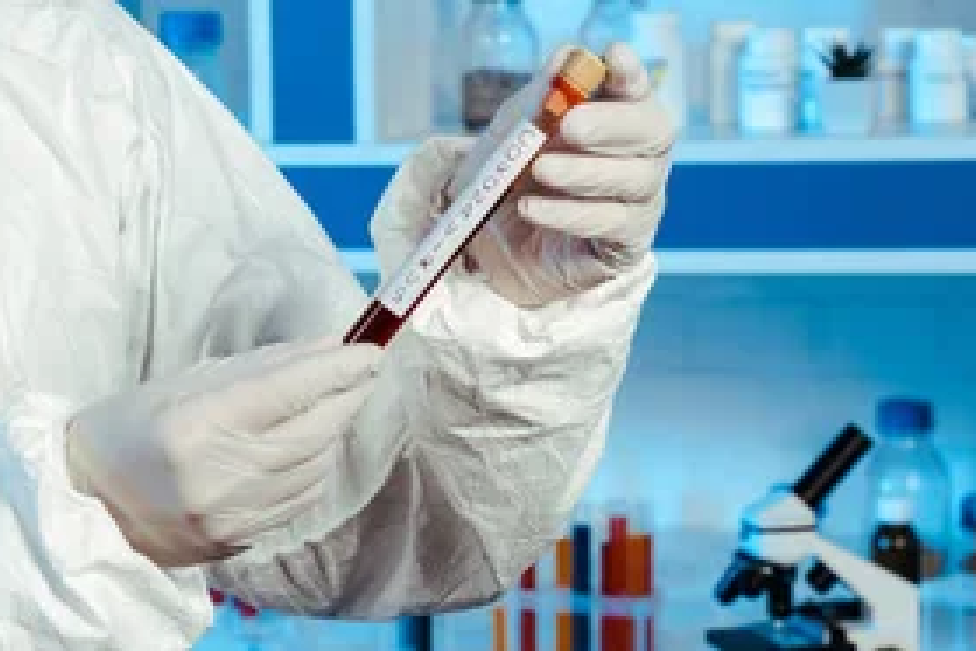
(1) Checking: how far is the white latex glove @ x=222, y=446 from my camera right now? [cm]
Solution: 173.3 cm from the camera.
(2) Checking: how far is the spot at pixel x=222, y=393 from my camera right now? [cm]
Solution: 173.6 cm from the camera.
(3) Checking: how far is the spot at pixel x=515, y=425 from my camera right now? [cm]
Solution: 190.6 cm from the camera.
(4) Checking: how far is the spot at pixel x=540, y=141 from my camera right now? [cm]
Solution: 180.1 cm from the camera.
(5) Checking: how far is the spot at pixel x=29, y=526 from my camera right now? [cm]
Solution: 171.1 cm from the camera.
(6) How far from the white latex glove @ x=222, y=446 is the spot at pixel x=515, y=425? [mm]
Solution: Around 217 mm, point to point.
